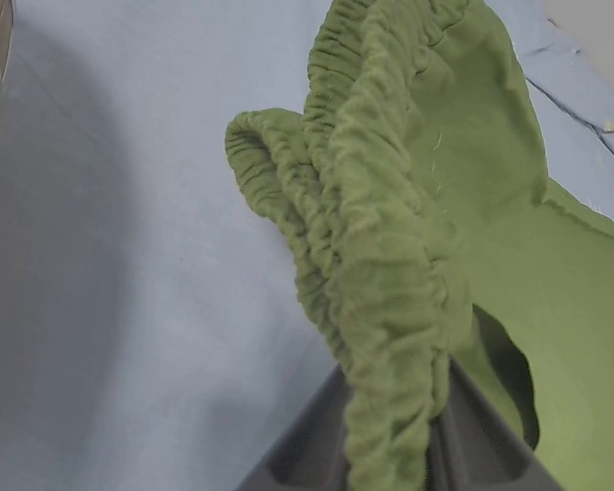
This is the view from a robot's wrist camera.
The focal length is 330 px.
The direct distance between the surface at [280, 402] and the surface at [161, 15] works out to 20.9 cm.
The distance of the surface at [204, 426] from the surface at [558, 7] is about 178.1 cm.
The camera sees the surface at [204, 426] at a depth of 11.7 cm.
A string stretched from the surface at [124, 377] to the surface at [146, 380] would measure 0.8 cm.
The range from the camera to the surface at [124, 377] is 11.2 cm.
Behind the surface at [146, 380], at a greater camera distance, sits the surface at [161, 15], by 5.0 cm.
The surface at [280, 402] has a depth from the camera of 13.1 cm.
